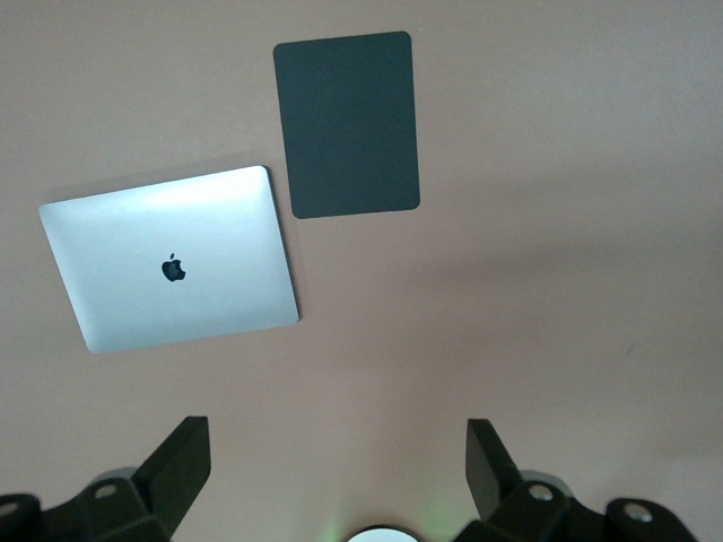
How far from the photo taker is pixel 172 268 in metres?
0.580

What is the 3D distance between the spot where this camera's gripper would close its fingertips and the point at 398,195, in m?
0.432

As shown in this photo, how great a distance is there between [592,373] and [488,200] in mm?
295

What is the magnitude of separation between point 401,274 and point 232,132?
28.2 centimetres

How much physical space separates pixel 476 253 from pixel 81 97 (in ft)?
1.748

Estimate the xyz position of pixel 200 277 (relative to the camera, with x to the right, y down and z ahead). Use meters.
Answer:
(-0.220, 0.002, 0.583)

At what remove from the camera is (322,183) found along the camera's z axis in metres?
0.557

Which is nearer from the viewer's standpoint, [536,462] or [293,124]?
[293,124]

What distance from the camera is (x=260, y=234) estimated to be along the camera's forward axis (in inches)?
22.29

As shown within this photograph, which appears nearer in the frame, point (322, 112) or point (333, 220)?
point (322, 112)

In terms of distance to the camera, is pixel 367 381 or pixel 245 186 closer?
pixel 245 186

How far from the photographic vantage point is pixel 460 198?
0.561 metres

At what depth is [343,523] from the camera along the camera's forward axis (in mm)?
693

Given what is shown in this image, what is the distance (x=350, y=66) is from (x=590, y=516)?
1.717ft

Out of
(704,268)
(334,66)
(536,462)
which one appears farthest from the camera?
(536,462)

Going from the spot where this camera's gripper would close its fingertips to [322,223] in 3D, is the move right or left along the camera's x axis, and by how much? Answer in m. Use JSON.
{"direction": "left", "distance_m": 0.045}

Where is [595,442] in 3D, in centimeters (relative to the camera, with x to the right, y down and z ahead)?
(34.6, 24.9, 65.0)

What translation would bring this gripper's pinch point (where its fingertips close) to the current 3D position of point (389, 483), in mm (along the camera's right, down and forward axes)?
(48, 259, 509)

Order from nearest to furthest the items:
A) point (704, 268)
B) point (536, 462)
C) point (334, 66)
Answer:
1. point (334, 66)
2. point (704, 268)
3. point (536, 462)

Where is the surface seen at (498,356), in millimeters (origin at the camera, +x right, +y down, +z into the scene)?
(188, 113, 616)

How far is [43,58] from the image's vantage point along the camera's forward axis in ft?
1.719

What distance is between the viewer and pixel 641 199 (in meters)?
0.559

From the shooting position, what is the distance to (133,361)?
2.049 feet

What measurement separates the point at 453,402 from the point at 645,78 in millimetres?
485

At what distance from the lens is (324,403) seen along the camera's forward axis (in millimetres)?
638

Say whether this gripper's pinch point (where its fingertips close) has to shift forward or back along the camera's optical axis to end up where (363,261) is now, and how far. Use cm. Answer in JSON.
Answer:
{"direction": "forward", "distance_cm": 41.9}

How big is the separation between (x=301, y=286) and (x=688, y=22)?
0.563 meters
